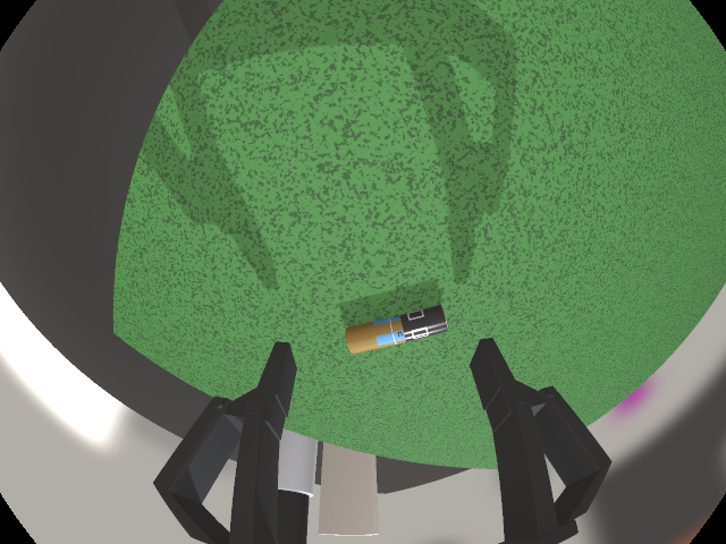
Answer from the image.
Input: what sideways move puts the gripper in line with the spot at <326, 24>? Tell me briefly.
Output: From here, 0.9in left.
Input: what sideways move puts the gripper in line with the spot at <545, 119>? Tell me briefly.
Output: From here, 2.6in right.
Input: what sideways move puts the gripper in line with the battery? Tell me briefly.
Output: From here, 0.2in right.
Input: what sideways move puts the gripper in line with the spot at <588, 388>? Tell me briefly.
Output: From here, 10.3in right.
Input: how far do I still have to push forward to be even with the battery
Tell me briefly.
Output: 0.6in forward.
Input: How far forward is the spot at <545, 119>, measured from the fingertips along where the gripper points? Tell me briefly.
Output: Close to 1.1in.
